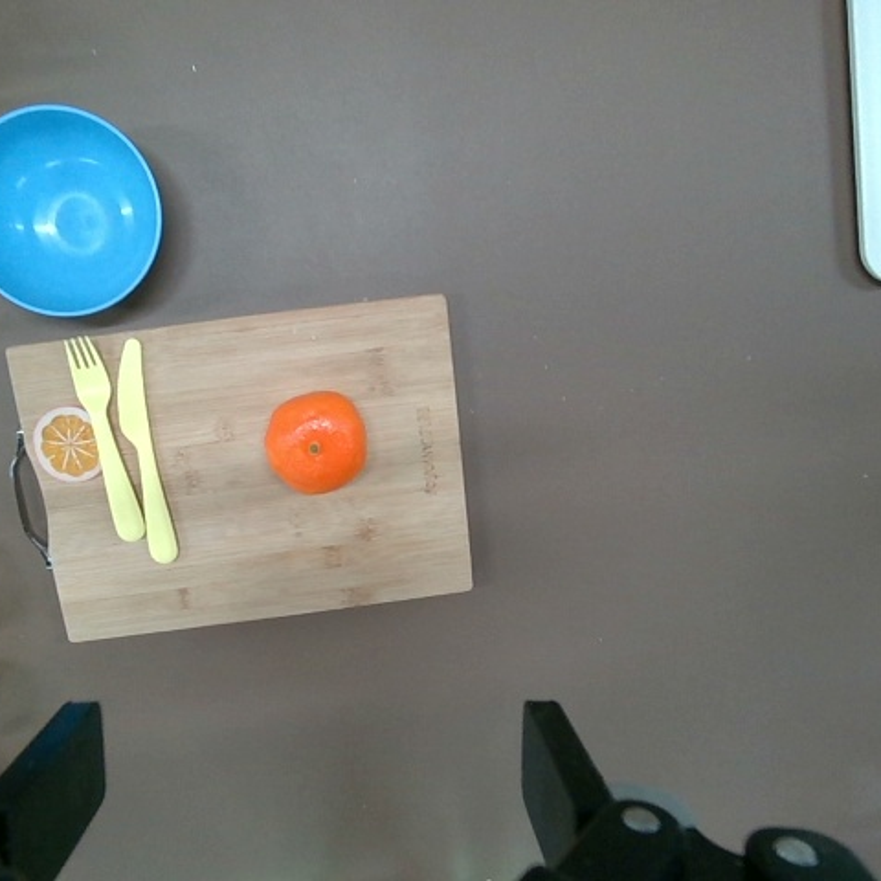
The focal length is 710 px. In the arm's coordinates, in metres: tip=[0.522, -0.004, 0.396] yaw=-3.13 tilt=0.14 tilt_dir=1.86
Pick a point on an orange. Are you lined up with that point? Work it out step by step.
Orange: pixel (314, 439)
Where the gripper would land: (325, 430)
Offset right in the image ≈ -0.007 m
Offset up in the image ≈ -0.005 m
Image right, in the arm's axes = (cos(yaw), sin(yaw)) = (cos(-3.13), sin(-3.13)) = (-1.000, -0.012)
Image up, in the arm's axes = (-sin(yaw), cos(yaw)) = (0.012, -1.000)
Move = offset right × image right + offset up × image up = -0.007 × (-1.000, -0.012) + (-0.005) × (0.012, -1.000) = (0.007, 0.005) m
Target = tip + move = (0.522, -0.004) + (0.007, 0.005) = (0.529, 0.001) m
Distance to move = √(0.007² + 0.005²) = 0.009 m
Lined up (within 0.02 m)? 0.009 < 0.02, so yes
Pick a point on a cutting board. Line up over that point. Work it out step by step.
Cutting board: pixel (267, 551)
Where the gripper would land: (325, 430)
Offset right in the image ≈ -0.049 m
Offset up in the image ≈ -0.105 m
Image right, in the arm's axes = (cos(yaw), sin(yaw)) = (cos(-3.13), sin(-3.13)) = (-1.000, -0.012)
Image up, in the arm's axes = (-sin(yaw), cos(yaw)) = (0.012, -1.000)
Move = offset right × image right + offset up × image up = -0.049 × (-1.000, -0.012) + (-0.105) × (0.012, -1.000) = (0.048, 0.106) m
Target = tip + move = (0.522, -0.004) + (0.048, 0.106) = (0.570, 0.102) m
Distance to move = √(0.048² + 0.106²) = 0.116 m
Lined up already (within 0.02 m)? 0.116 ≥ 0.02, so no
